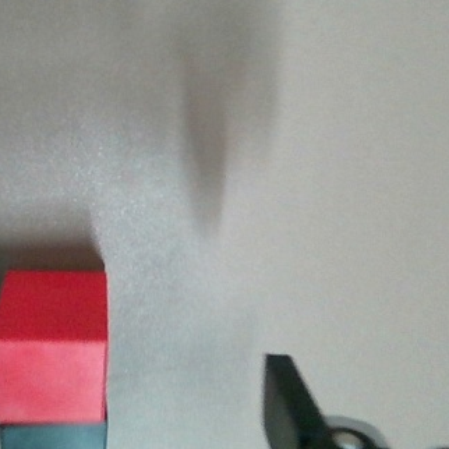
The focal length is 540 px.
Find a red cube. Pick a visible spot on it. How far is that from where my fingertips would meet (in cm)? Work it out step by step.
Where the fingertips would meet: pixel (113, 391), depth ≈ 16.4 cm
Red cube: pixel (49, 328), depth ≈ 15.3 cm
Ahead = object depth - fingertip depth = 15.3 - 16.4 = -1.1 cm
Right of the fingertips ≈ -1.7 cm
Down from the fingertips ≈ -2.2 cm
Straight-line distance = sqrt(ahead^2 + right^2 + down^2) = sqrt((-1.1)^2 + (-1.7)^2 + (-2.2)^2) = 3.0 cm
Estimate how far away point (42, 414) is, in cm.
15.5
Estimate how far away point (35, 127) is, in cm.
16.4
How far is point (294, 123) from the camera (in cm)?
17.3
